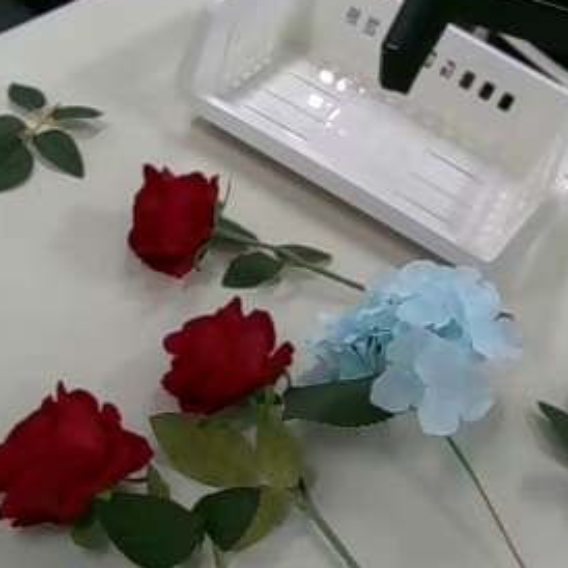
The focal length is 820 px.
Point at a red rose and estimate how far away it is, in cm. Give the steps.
Location: (57, 463)
Opposite edges: (0, 516), (117, 411)
Span in pixels = √((117 − 0)² + (516 − 411)²) = 157 px
Real span ≈ 8.2 cm
Depth = focal length × real span ÷ span in pixels = 820 × 8.2 ÷ 157 = 42.8 cm
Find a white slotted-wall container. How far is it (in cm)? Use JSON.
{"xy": [481, 154], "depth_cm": 92.2}
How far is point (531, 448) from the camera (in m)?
0.634
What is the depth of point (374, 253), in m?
0.743
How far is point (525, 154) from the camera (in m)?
0.920
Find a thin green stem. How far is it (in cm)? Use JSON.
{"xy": [301, 500], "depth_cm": 52.8}
